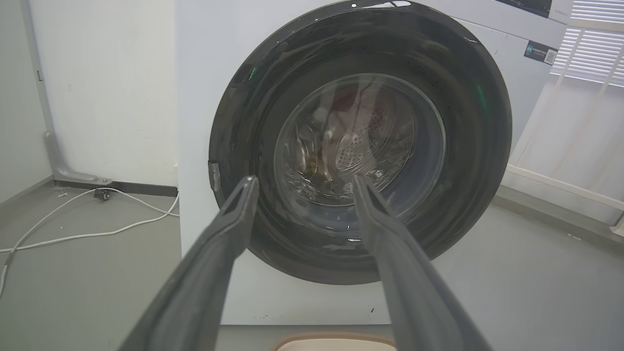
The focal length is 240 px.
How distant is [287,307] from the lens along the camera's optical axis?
0.605 m

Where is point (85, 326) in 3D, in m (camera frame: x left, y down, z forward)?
(0.550, 0.369, 0.560)

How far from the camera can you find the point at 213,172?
1.257 feet

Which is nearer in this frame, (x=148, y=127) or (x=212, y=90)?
(x=212, y=90)

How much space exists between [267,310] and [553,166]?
5.773 ft

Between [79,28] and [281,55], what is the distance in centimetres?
92.0

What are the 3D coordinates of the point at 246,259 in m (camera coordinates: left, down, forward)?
(0.139, 0.178, 0.515)

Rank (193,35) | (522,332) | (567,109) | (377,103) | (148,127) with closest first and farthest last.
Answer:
(193,35)
(377,103)
(522,332)
(148,127)
(567,109)

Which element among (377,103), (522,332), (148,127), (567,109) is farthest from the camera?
(567,109)

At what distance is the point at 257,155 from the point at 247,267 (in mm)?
269

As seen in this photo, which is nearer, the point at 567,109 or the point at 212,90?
the point at 212,90

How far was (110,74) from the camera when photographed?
0.834 m

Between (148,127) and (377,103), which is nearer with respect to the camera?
(377,103)

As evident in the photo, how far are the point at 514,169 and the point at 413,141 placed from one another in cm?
149.9

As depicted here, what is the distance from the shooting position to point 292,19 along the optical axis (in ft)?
1.098

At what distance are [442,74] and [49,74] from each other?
1.254 metres

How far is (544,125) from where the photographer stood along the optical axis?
133.8 cm

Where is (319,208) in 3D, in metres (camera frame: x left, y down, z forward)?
(-0.016, 0.071, 0.526)

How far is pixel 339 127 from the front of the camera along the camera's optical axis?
464mm

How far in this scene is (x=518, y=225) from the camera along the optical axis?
1313 millimetres

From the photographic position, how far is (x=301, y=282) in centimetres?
57.1

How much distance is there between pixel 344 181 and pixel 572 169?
1631 mm

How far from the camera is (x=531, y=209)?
55.08 inches
